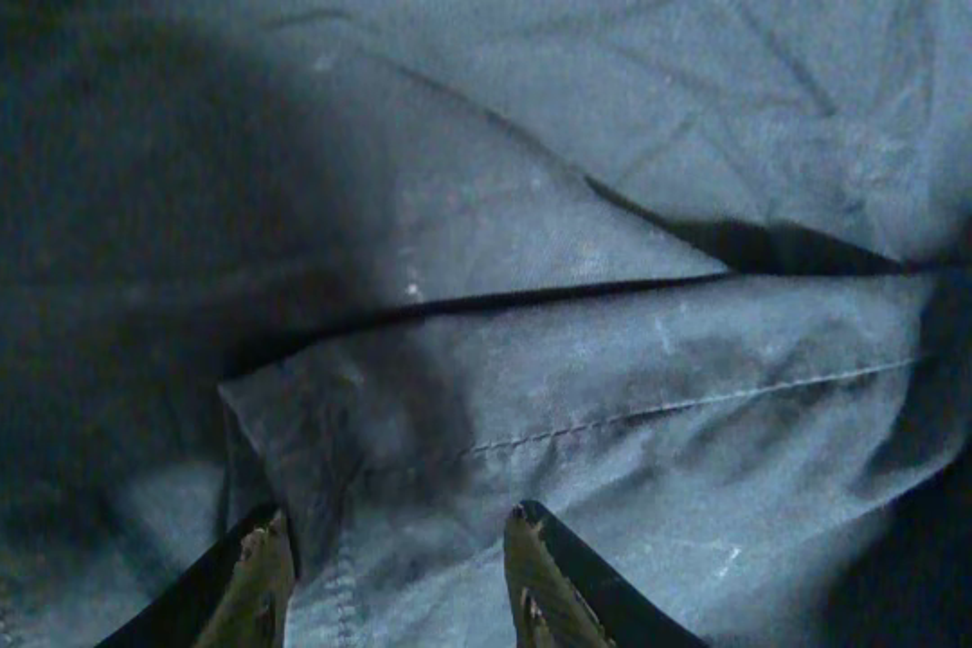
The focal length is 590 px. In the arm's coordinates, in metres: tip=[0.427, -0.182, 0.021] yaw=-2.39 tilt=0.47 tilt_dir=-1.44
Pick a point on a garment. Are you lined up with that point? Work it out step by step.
Garment: pixel (537, 243)
Where the gripper would land: (369, 493)
Gap right in the image ≈ 0.038 m
Gap up in the image ≈ 0.049 m
Image right, in the arm's axes = (cos(yaw), sin(yaw)) = (cos(-2.39), sin(-2.39)) = (-0.731, -0.683)
Image up, in the arm's axes = (-sin(yaw), cos(yaw)) = (0.683, -0.731)
Move = gap right × image right + gap up × image up = 0.038 × (-0.731, -0.683) + 0.049 × (0.683, -0.731) = (0.006, -0.062) m
Target = tip + move = (0.427, -0.182) + (0.006, -0.062) = (0.433, -0.244) m
Length of the move = √(0.006² + (-0.062)²) = 0.062 m
Lined up (within 0.02 m)? 0.062 ≥ 0.02, so no
